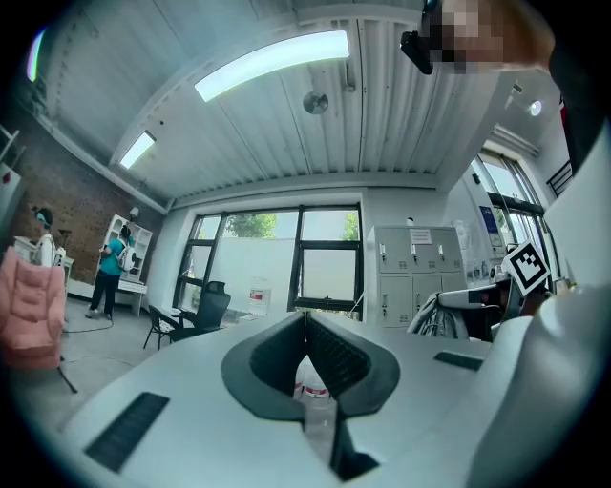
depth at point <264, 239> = 2.63 m
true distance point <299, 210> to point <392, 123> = 1.94 m
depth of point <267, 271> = 2.42 m
